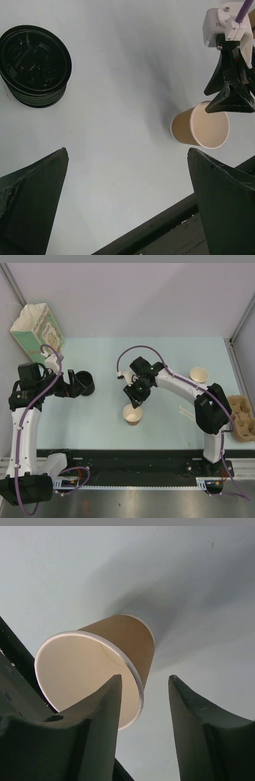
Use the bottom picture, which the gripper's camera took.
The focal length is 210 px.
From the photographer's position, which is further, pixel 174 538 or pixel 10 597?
pixel 10 597

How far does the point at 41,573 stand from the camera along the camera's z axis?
0.235 meters

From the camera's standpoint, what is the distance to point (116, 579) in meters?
0.208

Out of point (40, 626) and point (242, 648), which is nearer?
point (242, 648)

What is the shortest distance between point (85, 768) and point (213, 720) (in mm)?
45

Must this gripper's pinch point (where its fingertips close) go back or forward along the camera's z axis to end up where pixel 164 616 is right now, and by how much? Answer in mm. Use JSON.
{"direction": "forward", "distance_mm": 59}

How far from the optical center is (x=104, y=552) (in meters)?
0.201

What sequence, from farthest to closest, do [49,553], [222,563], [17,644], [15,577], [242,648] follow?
[17,644] → [15,577] → [49,553] → [242,648] → [222,563]

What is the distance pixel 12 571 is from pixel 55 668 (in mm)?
146

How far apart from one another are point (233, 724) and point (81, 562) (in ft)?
0.674

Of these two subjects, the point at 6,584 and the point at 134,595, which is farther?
the point at 6,584

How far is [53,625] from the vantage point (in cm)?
26.0

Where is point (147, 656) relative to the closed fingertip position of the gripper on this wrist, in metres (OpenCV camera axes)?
(0.005, -0.015, 0.026)

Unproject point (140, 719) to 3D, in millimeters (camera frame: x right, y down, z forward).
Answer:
(19, 89, 281)

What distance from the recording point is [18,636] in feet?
0.947

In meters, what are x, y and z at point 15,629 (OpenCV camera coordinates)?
(-0.147, -0.032, 0.285)

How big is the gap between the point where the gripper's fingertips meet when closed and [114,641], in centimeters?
3.4

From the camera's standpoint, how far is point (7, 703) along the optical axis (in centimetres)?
36.0

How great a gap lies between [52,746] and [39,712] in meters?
0.328

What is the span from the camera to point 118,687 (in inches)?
5.20

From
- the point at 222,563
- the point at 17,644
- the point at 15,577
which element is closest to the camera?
the point at 222,563

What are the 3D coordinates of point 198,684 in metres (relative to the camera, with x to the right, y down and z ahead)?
(0.081, 0.035, 0.228)

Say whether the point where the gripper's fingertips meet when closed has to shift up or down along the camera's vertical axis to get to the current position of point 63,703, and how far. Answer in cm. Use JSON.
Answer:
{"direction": "down", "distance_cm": 2.4}

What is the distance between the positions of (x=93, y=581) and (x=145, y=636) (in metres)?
0.082

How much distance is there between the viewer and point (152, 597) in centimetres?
20.4

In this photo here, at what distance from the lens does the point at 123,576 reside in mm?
205

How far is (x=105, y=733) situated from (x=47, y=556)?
8.03 inches
